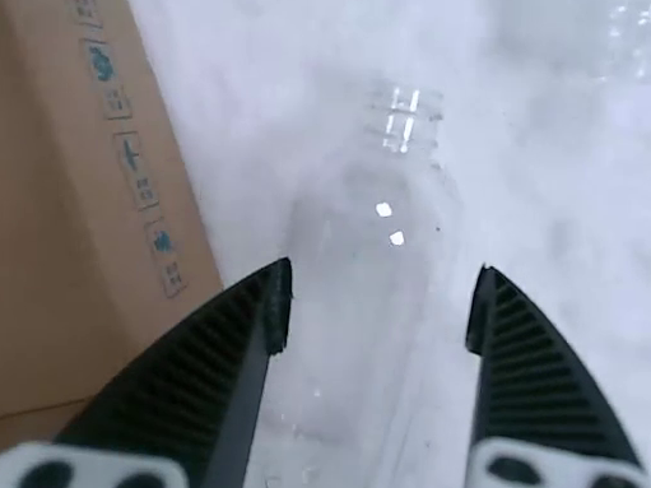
Estimate how far from the lens the spot at (366, 451) is. Give it in cm. Number only.
18.2

Taking depth into account, what's the distance between the spot at (385, 390) and the spot at (571, 312) in cm? Number only.
5.9

Between the spot at (571, 312) and the spot at (23, 410), which is nearer the lens?
spot at (571, 312)

Distance of the spot at (240, 399) from camera < 20 centimeters?
yes

Answer this for the image: the spot at (385, 390) closer to the camera than the spot at (83, 444)?
no

What's the depth to the spot at (71, 486) in cm? Number only.
7.2

